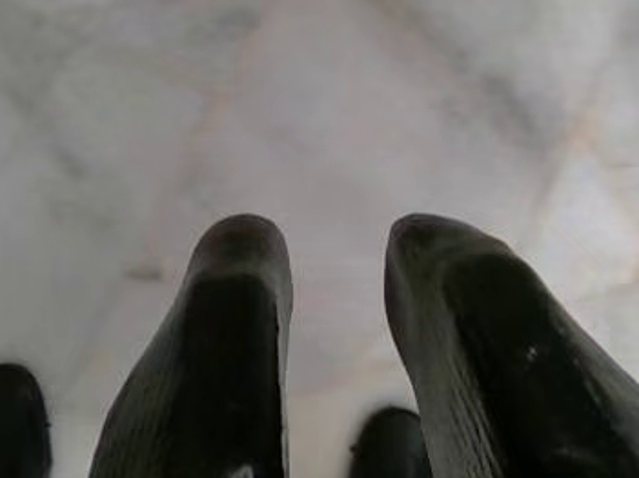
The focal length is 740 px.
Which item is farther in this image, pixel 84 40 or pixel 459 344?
pixel 84 40

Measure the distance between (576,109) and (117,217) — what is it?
1.426 ft

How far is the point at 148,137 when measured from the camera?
0.695 meters

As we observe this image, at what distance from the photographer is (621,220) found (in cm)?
66.2

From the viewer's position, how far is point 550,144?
2.210 ft

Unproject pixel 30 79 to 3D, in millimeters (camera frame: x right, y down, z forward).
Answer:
(-292, -161, 712)

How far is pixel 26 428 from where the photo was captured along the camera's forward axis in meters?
0.634

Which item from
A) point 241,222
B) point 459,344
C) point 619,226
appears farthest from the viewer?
point 619,226

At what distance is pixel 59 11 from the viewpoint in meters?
0.725

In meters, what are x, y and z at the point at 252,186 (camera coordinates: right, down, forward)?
(-0.063, -0.049, 0.684)

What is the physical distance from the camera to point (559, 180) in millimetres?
669

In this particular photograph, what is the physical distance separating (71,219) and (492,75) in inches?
16.46

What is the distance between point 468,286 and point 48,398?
65.9cm

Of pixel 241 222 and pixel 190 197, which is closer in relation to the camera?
pixel 241 222

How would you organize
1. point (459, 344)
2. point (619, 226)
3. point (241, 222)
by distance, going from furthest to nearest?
1. point (619, 226)
2. point (241, 222)
3. point (459, 344)

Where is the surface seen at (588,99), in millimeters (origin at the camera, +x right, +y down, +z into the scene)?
(244, -128, 679)

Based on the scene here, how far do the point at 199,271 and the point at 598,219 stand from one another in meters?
0.639

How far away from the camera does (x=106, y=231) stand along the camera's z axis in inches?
26.90

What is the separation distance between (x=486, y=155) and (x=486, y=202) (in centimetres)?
4.4

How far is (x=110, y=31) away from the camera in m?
0.714

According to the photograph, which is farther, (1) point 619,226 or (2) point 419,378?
(1) point 619,226

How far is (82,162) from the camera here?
27.30 inches

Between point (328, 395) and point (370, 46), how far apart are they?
325 mm
